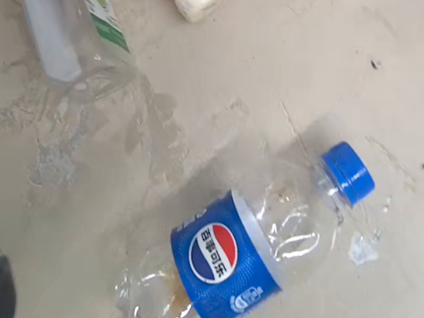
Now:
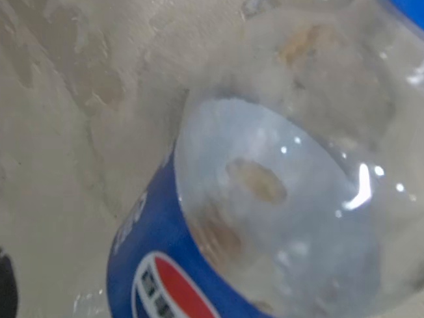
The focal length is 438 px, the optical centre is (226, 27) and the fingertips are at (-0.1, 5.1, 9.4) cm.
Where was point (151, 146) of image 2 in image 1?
[178, 215]
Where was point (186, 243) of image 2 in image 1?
[235, 219]
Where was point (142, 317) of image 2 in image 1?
[196, 250]
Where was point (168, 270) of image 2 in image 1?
[220, 229]
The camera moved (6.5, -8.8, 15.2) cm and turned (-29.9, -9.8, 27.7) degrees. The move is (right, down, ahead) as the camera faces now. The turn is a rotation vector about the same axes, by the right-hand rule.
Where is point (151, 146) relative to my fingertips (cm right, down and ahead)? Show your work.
Match in image 1: (178, 215)
Lens distortion: small
Corrected for the turn = (178, 215) rotated by (29.9, 9.8, -27.7) degrees = (286, -33)
Shift in y = -33 − 146 = -179 px
Pixels from centre = -33 − 27 = -60 px
Depth = (focal length × move down − pixels from centre × move ahead) ÷ shift = (438 × (-8.8) − (-60) × 15.2) ÷ (-179) = (-3854.4 − (-912)) ÷ (-179) = -2942.4 ÷ (-179) = 16.4 cm
Right of the camera ≈ -2.8 cm
Down from the camera ≈ 4.2 cm
Offset = (right, down, depth) − fingertips = (-2.8, 4.2, 16.4) − (-0.1, 5.1, 9.4) = (-2.7, -0.9, 7.0) cm
Is that point where the fingertips would close? no
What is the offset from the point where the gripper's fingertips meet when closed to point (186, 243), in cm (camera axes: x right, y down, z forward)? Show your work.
Match in image 1: (235, 219)
Lens distortion: small
Corrected for the turn = (235, 219) rotated by (29.9, 9.8, -27.7) degrees = (338, -54)
Shift in y = -54 − 243 = -297 px
Pixels from centre = -54 − 27 = -81 px
Depth = (focal length × move down − pixels from centre × move ahead) ÷ shift = (438 × (-8.8) − (-81) × 15.2) ÷ (-297) = (-3854.4 − (-1231.2)) ÷ (-297) = -2623.2 ÷ (-297) = 8.8 cm
Right of the camera ≈ -0.8 cm
Down from the camera ≈ 4.1 cm
Offset = (right, down, depth) − fingertips = (-0.8, 4.1, 8.8) − (-0.1, 5.1, 9.4) = (-0.7, -1.0, -0.6) cm
Is that point where the fingertips would close? maybe
